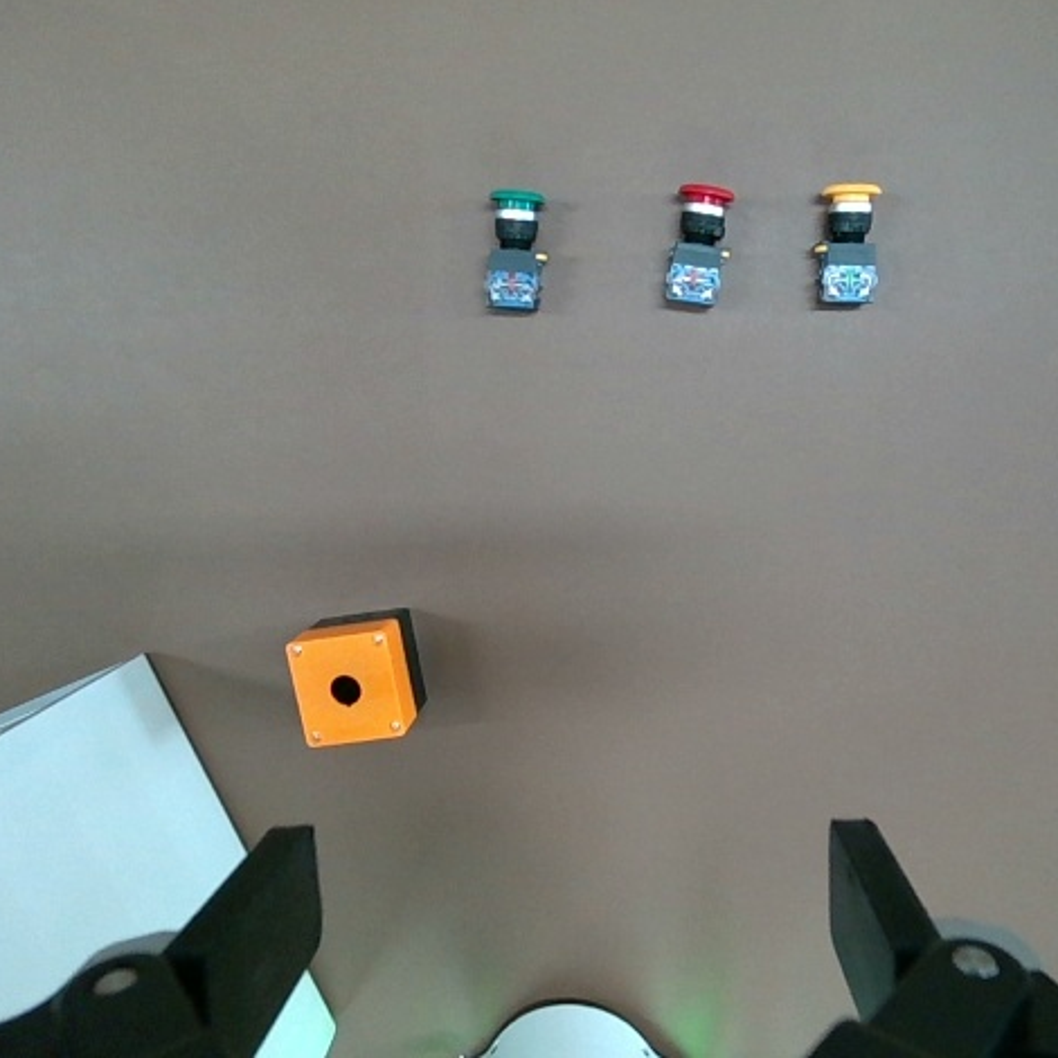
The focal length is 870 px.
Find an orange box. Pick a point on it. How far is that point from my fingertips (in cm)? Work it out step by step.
Where the fingertips would meet: at (573, 838), depth ≈ 16.4 cm
Orange box: at (359, 680), depth ≈ 60.7 cm
Ahead = object depth - fingertip depth = 60.7 - 16.4 = 44.3 cm
Right of the fingertips ≈ -17.9 cm
Down from the fingertips ≈ 5.2 cm
Distance = √(ahead² + right² + down²) = √(44.3² + (-17.9)² + 5.2²) = 48.1 cm
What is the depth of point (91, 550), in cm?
66.3
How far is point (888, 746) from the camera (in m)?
0.674
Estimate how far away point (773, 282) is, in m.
0.617
